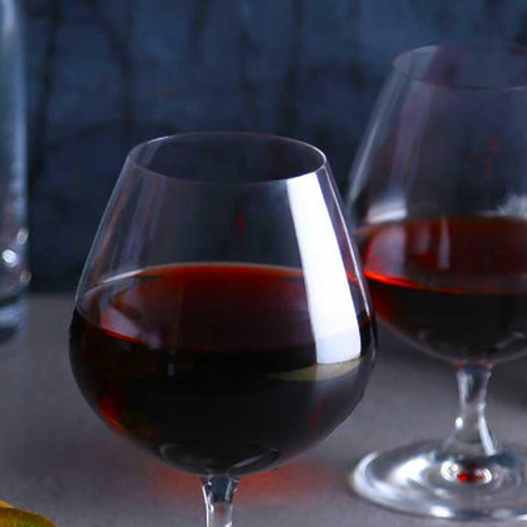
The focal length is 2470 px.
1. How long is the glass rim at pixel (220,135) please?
Physically, the glass rim at pixel (220,135) is about 2.3 in in length.
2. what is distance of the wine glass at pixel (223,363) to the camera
Measured from the camera, the wine glass at pixel (223,363) is 27.7 in away.
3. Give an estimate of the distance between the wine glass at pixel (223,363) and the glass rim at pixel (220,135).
Measured in 3D, the distance from the wine glass at pixel (223,363) to the glass rim at pixel (220,135) is 3.1 in.
